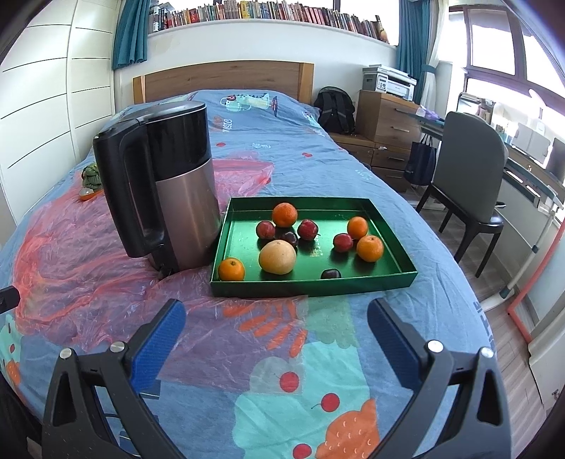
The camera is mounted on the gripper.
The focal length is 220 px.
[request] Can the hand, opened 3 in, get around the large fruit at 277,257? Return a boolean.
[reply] true
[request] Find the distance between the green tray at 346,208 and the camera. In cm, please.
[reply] ~44.7 cm
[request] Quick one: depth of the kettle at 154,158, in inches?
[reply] ~7.9 in
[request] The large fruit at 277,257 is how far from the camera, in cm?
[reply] ~29.3 cm
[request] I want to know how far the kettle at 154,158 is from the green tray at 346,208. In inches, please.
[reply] ~14.8 in
